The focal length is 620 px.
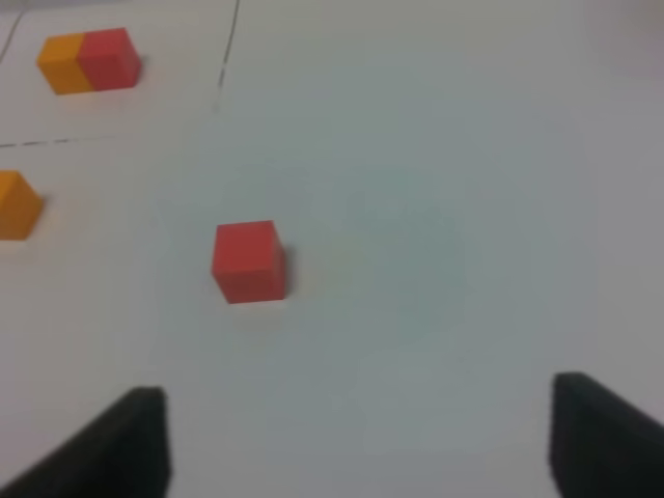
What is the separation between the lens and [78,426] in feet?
0.348

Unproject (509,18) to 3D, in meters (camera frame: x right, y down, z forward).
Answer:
(0.163, -0.213, 0.573)

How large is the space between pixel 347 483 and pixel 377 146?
0.260 m

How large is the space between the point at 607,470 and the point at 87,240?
425mm

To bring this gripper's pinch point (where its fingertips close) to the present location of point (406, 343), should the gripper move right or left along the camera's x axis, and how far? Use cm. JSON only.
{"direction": "right", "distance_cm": 4.1}

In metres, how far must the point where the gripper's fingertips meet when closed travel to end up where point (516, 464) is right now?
0.239

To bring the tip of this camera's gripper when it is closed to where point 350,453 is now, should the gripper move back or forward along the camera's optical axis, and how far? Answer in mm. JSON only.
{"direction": "forward", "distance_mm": 221}

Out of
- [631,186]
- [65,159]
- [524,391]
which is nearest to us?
[524,391]

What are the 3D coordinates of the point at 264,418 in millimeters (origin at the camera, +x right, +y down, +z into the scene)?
(-38, 95, 361)

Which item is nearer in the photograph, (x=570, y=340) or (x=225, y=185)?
(x=570, y=340)

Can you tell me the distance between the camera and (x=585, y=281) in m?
0.389

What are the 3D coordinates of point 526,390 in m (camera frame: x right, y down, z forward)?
(0.110, 0.077, 0.350)

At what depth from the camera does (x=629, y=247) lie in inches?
15.80

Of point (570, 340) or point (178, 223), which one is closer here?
point (570, 340)

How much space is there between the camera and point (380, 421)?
0.349 m

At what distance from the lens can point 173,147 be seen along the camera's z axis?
20.33 inches

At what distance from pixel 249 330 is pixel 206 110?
0.231 metres

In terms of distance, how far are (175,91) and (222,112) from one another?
0.191 ft

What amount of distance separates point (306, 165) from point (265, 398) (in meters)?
0.194

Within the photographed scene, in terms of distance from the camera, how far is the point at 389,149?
1.588 ft

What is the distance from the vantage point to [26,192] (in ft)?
1.572

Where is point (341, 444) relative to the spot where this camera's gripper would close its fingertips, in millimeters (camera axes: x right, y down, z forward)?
(2, 75, 225)

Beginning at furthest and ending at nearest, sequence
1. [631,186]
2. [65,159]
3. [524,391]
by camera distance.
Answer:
[65,159] > [631,186] > [524,391]

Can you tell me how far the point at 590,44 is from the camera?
536 millimetres

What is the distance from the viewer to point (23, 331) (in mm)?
424

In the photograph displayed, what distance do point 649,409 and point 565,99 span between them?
17.28 inches

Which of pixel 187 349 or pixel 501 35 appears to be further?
pixel 501 35
